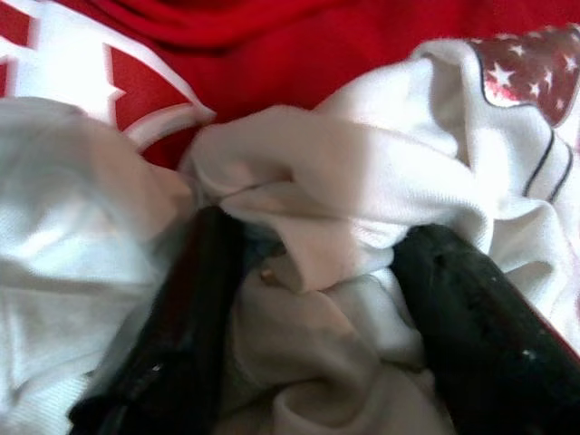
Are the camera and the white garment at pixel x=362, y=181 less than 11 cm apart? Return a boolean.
True
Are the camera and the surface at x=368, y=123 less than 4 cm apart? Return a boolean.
False
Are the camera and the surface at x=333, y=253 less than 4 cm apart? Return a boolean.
False
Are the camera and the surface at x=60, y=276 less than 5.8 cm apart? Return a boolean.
False
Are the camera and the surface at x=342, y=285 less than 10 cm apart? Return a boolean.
True
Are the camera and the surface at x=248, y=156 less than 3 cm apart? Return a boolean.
False
